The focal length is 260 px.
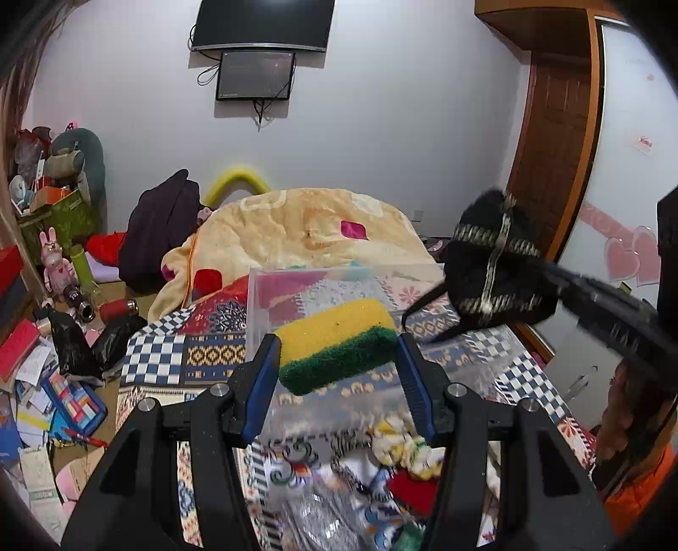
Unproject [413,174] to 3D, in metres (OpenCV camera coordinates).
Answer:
(0.519, -0.701, 1.690)

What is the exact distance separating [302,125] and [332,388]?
144.2 cm

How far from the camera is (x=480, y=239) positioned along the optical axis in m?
0.147

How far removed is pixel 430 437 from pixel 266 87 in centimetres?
147.1

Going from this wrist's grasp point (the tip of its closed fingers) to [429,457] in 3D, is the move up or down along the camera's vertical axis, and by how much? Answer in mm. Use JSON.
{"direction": "down", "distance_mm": 106}

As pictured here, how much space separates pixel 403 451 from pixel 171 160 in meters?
1.613

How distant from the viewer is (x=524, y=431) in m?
0.048

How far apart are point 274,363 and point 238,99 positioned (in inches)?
56.60

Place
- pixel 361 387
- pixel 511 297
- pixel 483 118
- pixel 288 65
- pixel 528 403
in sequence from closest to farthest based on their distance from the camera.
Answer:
pixel 528 403, pixel 511 297, pixel 361 387, pixel 288 65, pixel 483 118

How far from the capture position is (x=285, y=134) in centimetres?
130.5

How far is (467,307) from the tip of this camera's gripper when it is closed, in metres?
0.086

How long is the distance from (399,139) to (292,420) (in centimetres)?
172.3

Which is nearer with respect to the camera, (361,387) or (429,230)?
(361,387)

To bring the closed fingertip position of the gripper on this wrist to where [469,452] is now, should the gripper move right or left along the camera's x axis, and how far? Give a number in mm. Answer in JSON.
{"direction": "right", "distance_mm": 31}

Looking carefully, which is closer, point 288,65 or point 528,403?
point 528,403

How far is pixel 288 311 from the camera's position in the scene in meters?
0.300

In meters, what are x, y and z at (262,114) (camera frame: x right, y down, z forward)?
(-0.422, -0.879, 1.196)

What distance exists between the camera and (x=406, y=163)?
1.623 m

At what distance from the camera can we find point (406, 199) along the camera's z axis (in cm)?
179.6

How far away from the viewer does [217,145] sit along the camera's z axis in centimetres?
121.1

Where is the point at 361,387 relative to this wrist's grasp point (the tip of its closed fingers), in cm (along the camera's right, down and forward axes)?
(2.2, 8.0, 11.7)

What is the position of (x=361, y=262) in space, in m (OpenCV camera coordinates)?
(0.052, -0.028, 0.619)

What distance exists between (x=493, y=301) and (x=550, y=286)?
4.2 cm

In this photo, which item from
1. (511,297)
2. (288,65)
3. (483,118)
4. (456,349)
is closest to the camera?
(511,297)

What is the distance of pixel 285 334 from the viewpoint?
4.90 inches

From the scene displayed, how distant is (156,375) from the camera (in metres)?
0.215

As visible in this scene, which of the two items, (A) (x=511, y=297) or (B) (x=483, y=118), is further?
(B) (x=483, y=118)
